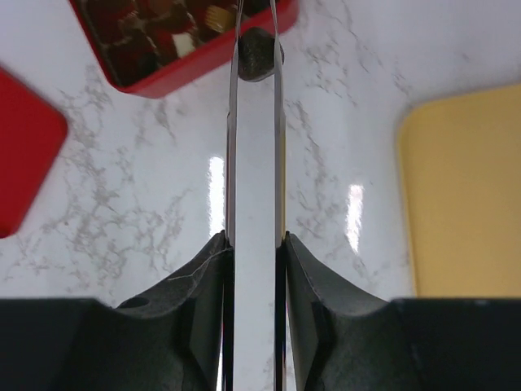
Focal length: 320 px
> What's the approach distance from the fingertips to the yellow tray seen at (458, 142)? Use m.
0.148 m
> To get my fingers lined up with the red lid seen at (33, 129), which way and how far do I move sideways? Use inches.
10.2 in left
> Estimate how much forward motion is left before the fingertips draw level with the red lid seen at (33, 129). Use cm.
21.8 cm
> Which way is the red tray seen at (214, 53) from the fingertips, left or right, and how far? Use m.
0.036 m left
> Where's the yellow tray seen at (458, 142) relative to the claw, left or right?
right
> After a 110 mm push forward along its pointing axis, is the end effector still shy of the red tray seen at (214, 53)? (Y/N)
Y
